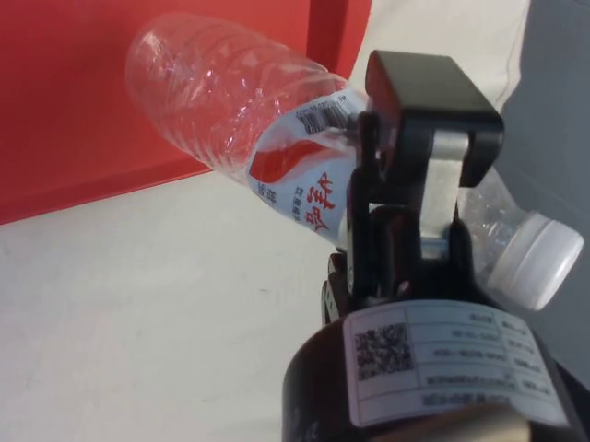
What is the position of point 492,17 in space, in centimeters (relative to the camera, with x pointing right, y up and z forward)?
(18.1, 19.7, 52.1)

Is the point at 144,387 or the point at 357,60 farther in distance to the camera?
the point at 144,387

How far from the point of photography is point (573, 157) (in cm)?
112.7

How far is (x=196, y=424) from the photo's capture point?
2.162 ft

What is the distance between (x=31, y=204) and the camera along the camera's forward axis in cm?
38.2

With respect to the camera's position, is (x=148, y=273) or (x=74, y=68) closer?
(x=74, y=68)

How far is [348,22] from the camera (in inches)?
15.92

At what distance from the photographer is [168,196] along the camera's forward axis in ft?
1.470

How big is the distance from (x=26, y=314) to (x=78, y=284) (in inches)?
1.73

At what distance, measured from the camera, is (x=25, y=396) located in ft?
1.608

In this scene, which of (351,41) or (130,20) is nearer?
(130,20)

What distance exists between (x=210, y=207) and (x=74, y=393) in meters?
0.219

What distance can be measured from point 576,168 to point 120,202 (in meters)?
0.995

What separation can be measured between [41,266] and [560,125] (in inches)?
40.77

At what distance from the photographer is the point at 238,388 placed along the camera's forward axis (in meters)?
0.661

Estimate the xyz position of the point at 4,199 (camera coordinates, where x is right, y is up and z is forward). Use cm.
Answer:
(-19.4, 2.1, 37.6)

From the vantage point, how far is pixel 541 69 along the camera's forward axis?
1.133 meters

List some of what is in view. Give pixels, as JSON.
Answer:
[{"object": "cap", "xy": [535, 262]}, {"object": "label", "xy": [304, 180]}]
